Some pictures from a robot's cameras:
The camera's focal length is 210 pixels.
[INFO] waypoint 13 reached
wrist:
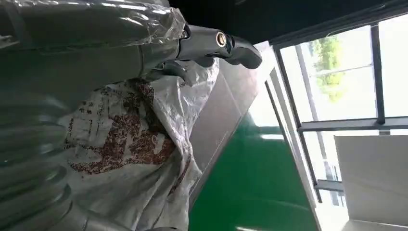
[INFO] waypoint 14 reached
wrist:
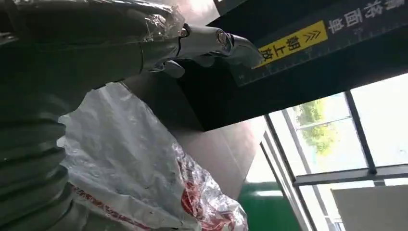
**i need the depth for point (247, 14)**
25.9 cm.

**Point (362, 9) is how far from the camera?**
21.4 cm.

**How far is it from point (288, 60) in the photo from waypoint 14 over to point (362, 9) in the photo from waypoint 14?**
8.7 cm.

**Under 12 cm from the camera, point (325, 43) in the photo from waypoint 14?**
No.

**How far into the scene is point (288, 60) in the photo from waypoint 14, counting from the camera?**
26.2 cm.

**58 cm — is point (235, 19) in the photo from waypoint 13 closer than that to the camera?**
Yes.

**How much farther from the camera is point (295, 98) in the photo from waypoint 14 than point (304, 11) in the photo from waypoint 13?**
5.6 cm.

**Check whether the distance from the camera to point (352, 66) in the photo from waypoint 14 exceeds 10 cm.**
Yes.

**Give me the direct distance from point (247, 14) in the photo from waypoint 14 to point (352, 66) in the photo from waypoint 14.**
13.9 cm.

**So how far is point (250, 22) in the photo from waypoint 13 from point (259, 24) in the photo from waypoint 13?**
1.2 cm.

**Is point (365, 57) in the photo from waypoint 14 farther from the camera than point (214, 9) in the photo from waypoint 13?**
No.

